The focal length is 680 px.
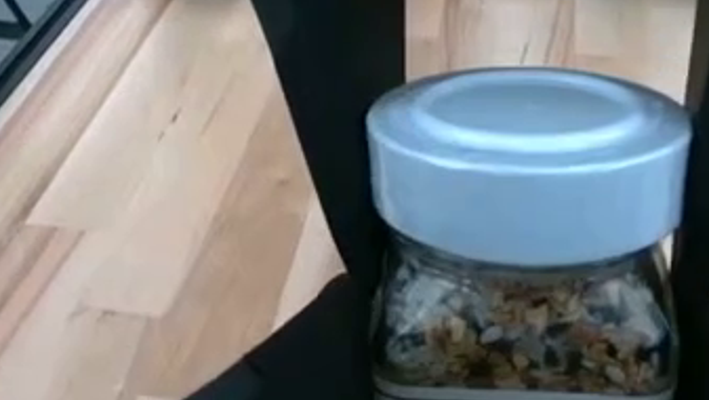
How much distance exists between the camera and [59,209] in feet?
1.164

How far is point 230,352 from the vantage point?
298 millimetres

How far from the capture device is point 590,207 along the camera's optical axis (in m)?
0.076

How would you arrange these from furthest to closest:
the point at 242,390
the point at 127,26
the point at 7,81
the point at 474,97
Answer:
the point at 127,26 > the point at 7,81 > the point at 474,97 > the point at 242,390

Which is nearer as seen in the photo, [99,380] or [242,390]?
[242,390]

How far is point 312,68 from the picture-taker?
0.096 m

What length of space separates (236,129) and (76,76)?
0.353 ft

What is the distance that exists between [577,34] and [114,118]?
28.2cm

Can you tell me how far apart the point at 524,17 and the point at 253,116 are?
7.46 inches

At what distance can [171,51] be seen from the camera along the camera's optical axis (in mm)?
431

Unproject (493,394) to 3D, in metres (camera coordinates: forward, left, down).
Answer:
(0.090, -0.019, 0.026)

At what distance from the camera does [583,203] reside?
76 millimetres

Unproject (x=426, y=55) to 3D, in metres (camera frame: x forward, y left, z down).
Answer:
(0.418, -0.045, -0.089)

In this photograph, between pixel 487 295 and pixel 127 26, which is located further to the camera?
pixel 127 26

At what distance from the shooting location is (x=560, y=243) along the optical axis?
0.078m

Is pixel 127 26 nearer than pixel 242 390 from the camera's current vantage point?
No

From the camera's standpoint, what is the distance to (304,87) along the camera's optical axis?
0.097 meters

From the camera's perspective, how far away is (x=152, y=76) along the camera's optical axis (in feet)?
1.368

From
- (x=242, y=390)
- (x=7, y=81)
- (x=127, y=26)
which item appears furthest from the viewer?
(x=127, y=26)

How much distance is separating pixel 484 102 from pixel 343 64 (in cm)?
2.0

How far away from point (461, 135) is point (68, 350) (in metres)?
0.266

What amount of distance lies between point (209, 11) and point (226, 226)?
0.181 metres

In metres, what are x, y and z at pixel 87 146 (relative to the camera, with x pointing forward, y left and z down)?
(0.382, 0.138, -0.029)
